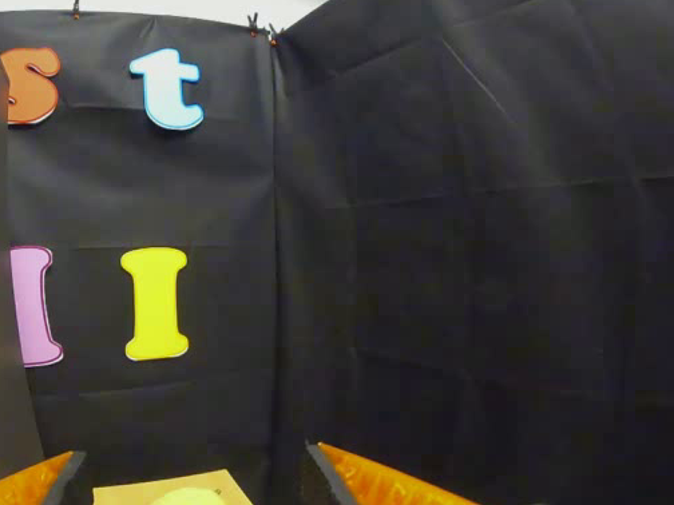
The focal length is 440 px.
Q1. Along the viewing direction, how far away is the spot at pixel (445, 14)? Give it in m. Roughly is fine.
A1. Approx. 0.63 metres

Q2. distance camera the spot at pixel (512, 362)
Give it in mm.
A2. Approx. 566 millimetres

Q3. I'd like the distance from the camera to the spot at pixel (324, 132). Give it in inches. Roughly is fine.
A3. Approx. 35 inches

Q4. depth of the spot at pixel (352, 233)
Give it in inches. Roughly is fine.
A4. Approx. 33 inches

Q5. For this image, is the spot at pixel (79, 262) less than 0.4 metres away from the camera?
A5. No

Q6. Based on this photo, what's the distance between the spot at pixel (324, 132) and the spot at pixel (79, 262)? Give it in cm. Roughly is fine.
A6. Approx. 60 centimetres

